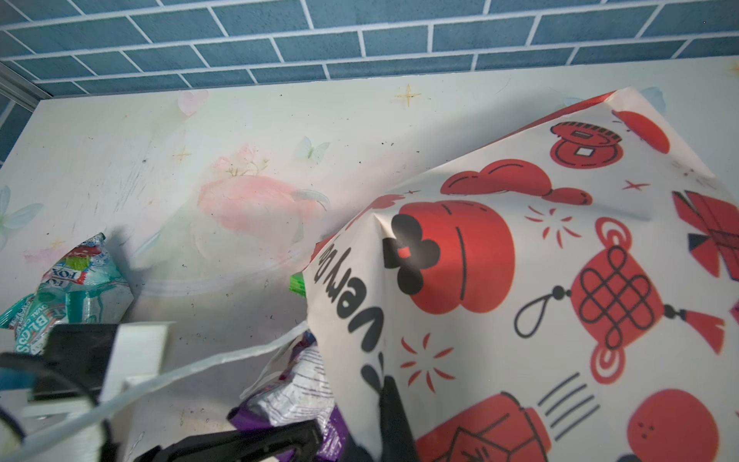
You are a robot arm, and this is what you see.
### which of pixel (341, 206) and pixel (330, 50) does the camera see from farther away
pixel (330, 50)

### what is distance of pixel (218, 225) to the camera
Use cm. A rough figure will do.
32 centimeters

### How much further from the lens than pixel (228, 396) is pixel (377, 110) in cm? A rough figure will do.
10 centimeters

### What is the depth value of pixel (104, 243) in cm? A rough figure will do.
30 centimeters

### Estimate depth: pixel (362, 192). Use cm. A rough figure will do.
31 centimeters

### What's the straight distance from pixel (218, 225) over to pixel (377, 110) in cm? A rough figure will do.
25 centimeters

